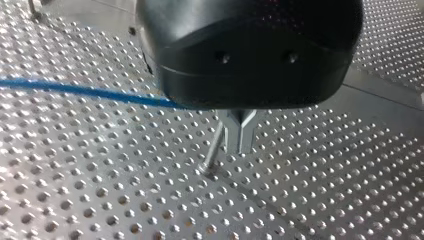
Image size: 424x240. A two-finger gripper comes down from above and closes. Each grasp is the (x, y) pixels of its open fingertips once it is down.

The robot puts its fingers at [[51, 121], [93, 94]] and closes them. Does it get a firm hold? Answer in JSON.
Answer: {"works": true}

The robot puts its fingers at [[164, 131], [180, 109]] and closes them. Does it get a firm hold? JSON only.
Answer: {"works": false, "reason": "off_balance"}

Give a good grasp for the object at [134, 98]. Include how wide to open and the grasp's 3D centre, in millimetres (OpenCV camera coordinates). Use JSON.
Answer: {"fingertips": [[55, 115], [103, 100]], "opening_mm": 47, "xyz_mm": [-134, -19, 305]}

